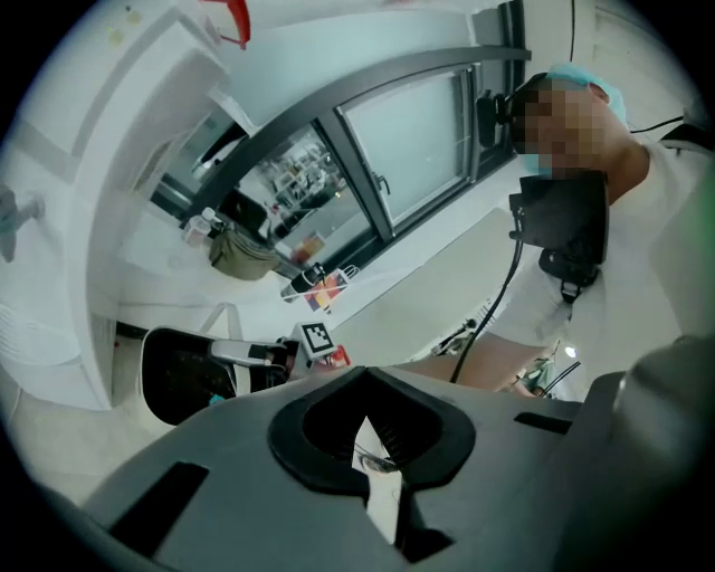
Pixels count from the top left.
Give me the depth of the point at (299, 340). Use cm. 25.0 cm.
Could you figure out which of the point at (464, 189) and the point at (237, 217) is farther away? The point at (464, 189).
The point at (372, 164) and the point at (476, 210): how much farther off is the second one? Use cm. 30.1 cm.
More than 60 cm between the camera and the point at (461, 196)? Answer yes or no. Yes.
